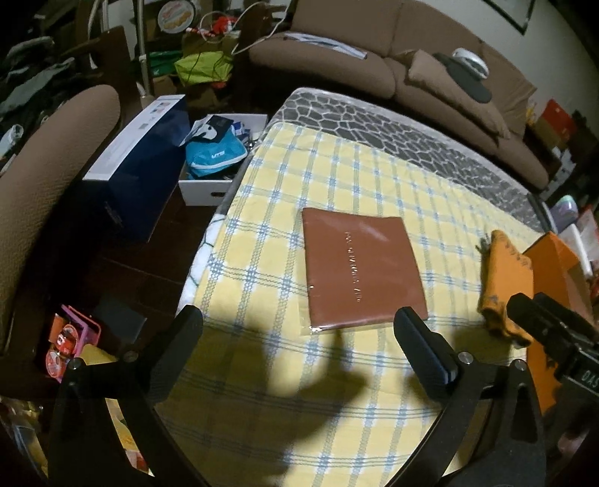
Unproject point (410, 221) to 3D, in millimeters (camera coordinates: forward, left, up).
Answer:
(248, -133, 24)

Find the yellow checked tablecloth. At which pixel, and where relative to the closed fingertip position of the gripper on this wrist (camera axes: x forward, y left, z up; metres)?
(270, 240), offset (0.071, 0.024, 0.036)

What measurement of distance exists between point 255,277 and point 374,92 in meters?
0.898

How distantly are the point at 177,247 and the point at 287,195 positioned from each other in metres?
0.503

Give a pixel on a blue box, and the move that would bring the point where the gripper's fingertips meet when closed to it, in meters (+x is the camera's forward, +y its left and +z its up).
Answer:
(139, 161), offset (0.331, 0.403, 0.238)

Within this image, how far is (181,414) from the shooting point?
115 millimetres

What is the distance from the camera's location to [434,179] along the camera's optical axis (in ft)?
1.006

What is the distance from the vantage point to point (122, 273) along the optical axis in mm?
530

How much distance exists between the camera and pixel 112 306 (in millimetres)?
475

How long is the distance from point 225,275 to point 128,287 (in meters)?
0.545

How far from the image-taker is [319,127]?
320mm

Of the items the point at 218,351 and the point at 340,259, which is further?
the point at 340,259

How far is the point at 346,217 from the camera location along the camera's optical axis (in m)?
0.225

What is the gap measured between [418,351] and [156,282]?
63.8cm

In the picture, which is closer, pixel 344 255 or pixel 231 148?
pixel 344 255

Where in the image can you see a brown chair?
[45, 161]

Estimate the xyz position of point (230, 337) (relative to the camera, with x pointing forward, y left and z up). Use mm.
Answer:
(153, 49, -70)

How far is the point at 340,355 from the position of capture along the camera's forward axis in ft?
0.525

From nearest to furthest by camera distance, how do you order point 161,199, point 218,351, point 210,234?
1. point 218,351
2. point 210,234
3. point 161,199

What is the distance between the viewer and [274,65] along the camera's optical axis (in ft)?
2.332
